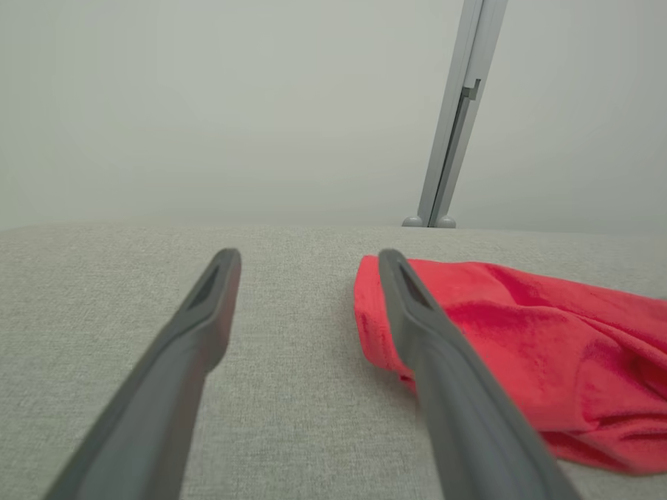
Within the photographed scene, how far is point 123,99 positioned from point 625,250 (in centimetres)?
73.9

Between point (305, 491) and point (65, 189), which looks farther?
point (65, 189)

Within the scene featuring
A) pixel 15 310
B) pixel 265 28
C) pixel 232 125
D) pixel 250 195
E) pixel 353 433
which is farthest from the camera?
pixel 250 195

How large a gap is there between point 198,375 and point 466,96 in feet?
2.222

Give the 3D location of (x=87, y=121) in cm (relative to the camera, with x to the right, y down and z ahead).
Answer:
(-42.0, -21.9, 58.4)

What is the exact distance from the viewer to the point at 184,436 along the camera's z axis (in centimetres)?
6.6

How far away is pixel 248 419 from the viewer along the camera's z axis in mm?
198

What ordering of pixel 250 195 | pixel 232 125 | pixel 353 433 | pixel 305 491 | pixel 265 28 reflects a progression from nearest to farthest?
1. pixel 305 491
2. pixel 353 433
3. pixel 265 28
4. pixel 232 125
5. pixel 250 195

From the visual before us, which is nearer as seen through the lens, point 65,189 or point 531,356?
point 531,356

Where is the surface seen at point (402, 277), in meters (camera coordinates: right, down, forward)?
(0.017, 0.007, 0.091)

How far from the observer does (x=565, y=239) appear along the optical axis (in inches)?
16.91

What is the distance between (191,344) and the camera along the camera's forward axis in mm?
72

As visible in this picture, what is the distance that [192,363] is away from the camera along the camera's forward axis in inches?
2.77

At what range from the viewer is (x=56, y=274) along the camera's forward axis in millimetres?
296

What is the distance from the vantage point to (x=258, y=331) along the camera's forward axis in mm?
251

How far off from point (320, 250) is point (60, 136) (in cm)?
55.5

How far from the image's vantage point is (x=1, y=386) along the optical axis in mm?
200

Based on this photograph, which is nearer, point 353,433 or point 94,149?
point 353,433

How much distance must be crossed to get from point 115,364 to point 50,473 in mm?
65

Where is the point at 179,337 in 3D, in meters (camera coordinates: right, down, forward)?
(-0.031, 0.018, 0.073)

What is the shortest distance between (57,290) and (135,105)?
1.384 feet

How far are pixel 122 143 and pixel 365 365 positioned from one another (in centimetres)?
60.2

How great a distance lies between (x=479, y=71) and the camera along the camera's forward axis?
0.598m
